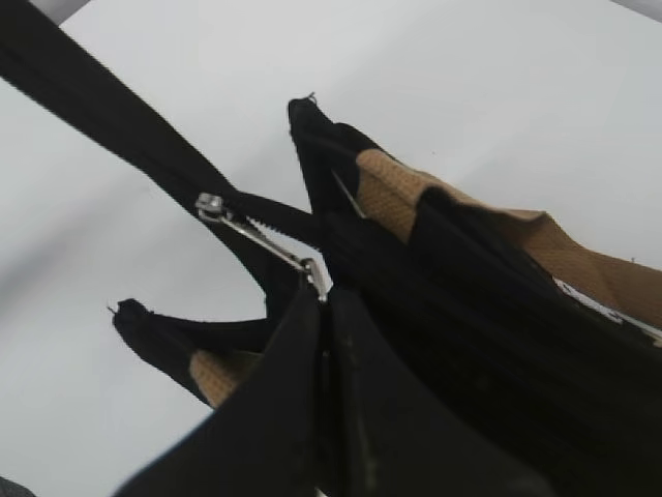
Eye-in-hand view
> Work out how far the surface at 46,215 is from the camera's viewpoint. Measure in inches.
around 17.7 in
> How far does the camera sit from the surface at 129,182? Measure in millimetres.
around 432 mm
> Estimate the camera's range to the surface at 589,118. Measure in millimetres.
around 333 mm
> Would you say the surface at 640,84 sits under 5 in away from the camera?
no
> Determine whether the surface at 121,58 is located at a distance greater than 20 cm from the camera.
yes
